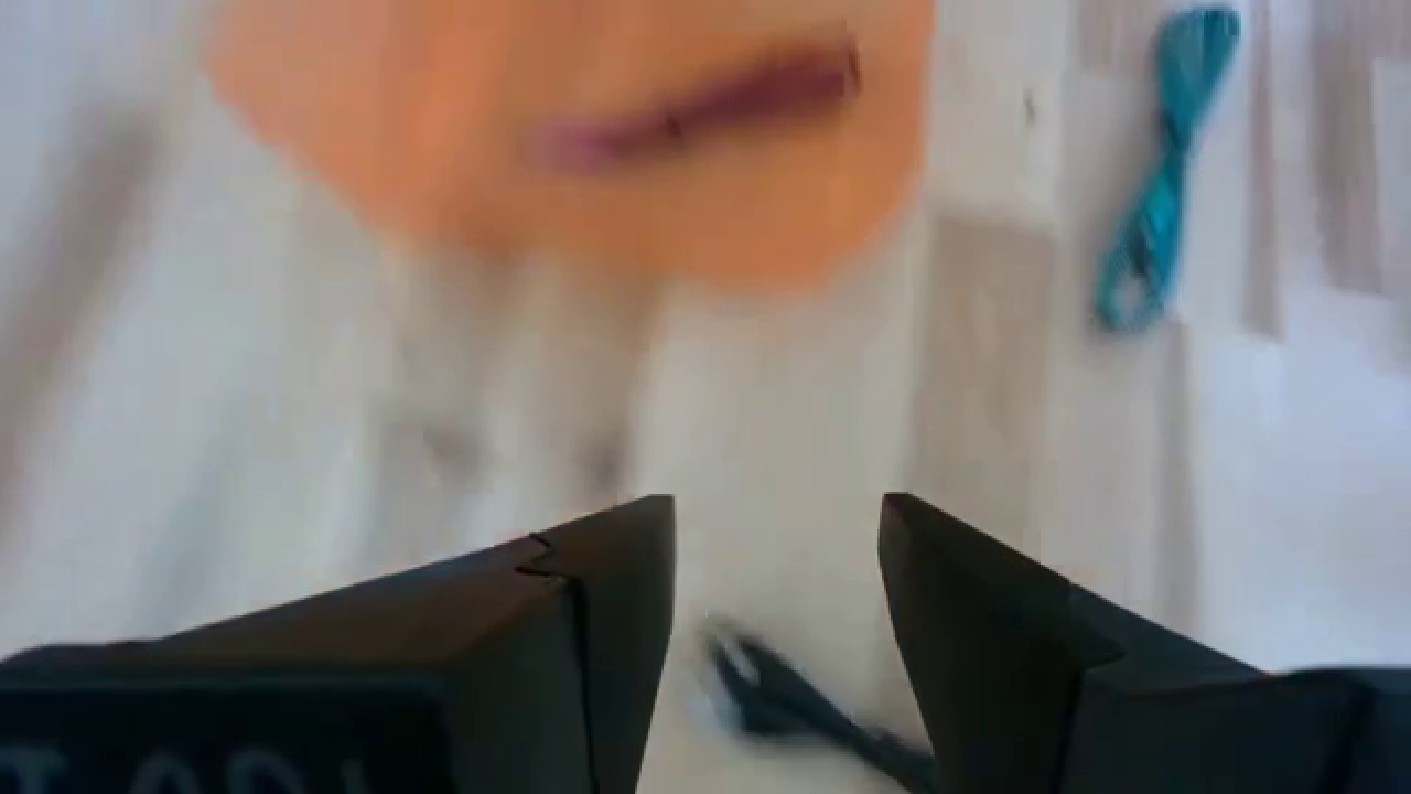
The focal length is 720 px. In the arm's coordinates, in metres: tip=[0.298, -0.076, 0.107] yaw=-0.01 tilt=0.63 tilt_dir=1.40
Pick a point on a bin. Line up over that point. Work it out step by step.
Bin: at (576, 111)
Spot straight below the gripper: (703, 568)
Error right in the image ≈ -0.047 m
Error up in the image ≈ 0.162 m
Image right, in the arm's axes = (cos(yaw), sin(yaw)) = (cos(-0.01), sin(-0.01)) = (1.000, -0.010)
Image up, in the arm's axes = (-sin(yaw), cos(yaw)) = (0.010, 1.000)
Move = error right * image right + error up * image up = -0.047 * (1.000, -0.010) + 0.162 * (0.010, 1.000) = (-0.045, 0.162) m
New position = tip + move = (0.298, -0.076) + (-0.045, 0.162) = (0.253, 0.086) m
Distance to move = sqrt((-0.045)^2 + 0.162^2) = 0.168 m
Lined up to begin with (within 0.02 m)? 0.168 >= 0.02, so no
